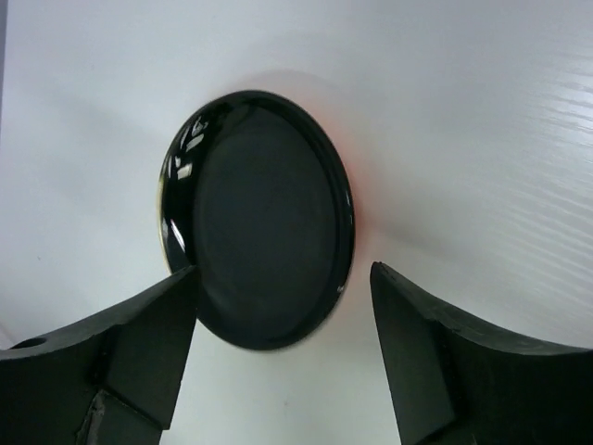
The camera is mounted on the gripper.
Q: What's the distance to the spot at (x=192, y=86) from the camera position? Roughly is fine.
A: 10 inches
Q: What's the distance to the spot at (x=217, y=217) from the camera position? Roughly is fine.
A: 10 inches
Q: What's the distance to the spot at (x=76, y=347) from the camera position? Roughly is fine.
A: 3 inches
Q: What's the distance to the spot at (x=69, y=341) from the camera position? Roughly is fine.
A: 3 inches
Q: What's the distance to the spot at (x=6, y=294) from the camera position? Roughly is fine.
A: 17 inches
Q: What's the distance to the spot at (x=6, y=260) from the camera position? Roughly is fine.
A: 17 inches
